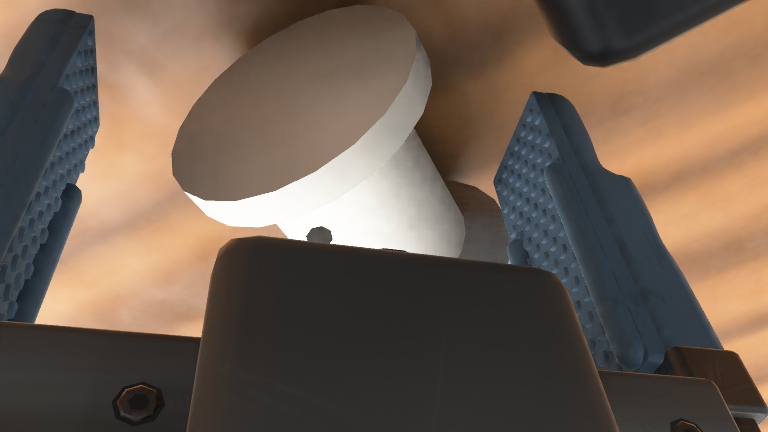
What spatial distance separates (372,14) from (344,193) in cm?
4.8

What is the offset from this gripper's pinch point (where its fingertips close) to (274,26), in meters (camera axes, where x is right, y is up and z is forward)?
(-0.012, 0.022, 0.011)

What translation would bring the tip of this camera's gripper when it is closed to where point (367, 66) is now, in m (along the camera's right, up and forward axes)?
(0.012, 0.006, -0.017)

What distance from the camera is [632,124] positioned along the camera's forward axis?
0.197m

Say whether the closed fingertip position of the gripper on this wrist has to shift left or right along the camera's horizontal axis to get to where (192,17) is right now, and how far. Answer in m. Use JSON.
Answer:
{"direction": "left", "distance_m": 0.031}

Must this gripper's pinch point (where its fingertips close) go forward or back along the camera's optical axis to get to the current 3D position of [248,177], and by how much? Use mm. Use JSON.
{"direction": "back", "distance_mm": 25}

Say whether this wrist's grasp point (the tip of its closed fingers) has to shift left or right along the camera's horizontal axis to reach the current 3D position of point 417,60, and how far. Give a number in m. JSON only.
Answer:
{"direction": "right", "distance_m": 0.022}

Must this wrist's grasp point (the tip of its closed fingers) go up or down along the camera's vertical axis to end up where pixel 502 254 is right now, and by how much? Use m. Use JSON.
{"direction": "down", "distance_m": 0.035}

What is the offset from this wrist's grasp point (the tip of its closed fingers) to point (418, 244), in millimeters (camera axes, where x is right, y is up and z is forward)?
(23, -32, 1)

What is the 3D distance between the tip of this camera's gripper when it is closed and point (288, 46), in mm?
17

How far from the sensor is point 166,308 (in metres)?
0.238

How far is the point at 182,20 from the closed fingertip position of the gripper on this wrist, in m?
0.041

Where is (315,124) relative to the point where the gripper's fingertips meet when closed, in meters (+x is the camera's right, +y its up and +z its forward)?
(0.002, -0.007, -0.023)

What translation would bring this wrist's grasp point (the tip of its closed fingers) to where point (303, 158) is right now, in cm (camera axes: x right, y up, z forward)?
(0.0, -1.4, -2.9)

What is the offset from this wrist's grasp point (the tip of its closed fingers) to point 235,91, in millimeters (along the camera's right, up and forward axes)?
(-19, 4, 1)

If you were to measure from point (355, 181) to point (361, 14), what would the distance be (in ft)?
0.156

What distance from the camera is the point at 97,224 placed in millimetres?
208

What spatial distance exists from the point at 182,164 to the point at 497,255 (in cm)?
7.9

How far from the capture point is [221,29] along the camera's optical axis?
166 mm

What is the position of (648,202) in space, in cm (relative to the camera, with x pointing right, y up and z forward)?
(8.6, 0.4, 22.0)
